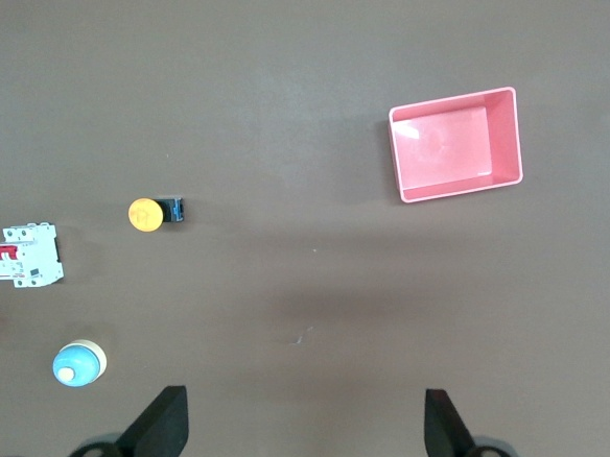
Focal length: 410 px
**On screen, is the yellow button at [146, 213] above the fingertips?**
Yes

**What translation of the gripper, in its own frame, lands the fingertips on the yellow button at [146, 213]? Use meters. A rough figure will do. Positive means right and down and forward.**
(-0.21, -0.07, 0.31)

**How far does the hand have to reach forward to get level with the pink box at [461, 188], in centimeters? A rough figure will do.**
35

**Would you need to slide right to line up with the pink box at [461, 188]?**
Yes

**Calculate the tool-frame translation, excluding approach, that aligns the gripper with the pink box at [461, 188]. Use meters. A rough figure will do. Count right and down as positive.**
(0.17, -0.10)

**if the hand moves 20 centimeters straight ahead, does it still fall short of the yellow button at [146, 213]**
Yes

